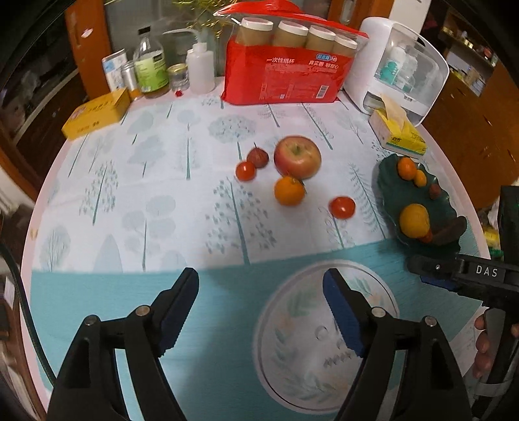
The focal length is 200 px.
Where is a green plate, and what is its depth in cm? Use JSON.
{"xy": [399, 193], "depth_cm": 29.8}
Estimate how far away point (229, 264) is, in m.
0.226
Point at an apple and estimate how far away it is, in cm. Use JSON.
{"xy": [298, 158], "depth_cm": 24.5}
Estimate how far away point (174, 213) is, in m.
0.248
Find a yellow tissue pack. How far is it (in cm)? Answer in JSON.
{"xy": [395, 132], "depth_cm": 32.3}
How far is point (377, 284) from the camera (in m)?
0.227
